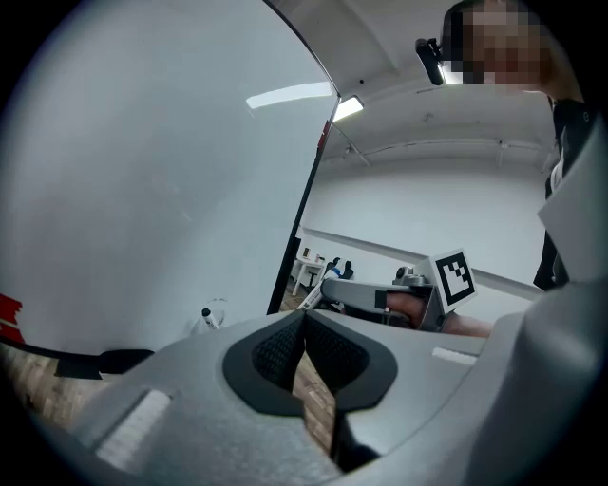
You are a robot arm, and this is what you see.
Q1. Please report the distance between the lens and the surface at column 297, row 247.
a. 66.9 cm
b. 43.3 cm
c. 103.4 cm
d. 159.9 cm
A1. b.

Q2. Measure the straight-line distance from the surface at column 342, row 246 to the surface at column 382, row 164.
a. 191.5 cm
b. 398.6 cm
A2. a.

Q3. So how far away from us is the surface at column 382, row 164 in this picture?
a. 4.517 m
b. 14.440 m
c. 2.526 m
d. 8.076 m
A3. c.

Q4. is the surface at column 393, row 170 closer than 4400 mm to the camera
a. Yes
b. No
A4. a.

